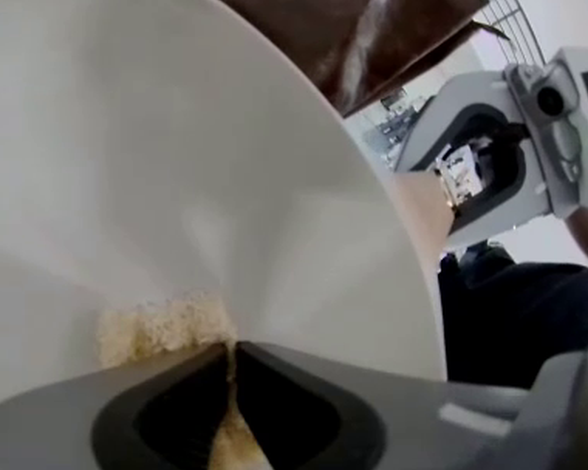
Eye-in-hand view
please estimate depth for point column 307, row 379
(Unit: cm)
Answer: It's about 7.1 centimetres away.
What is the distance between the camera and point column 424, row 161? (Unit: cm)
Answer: It's about 14.1 centimetres away.
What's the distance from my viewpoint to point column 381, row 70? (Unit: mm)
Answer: Maybe 234 millimetres.
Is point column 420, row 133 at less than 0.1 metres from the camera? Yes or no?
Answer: no
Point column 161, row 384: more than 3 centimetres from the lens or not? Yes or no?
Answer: yes
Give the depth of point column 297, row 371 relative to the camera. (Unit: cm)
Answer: I'd say 7.7 centimetres.
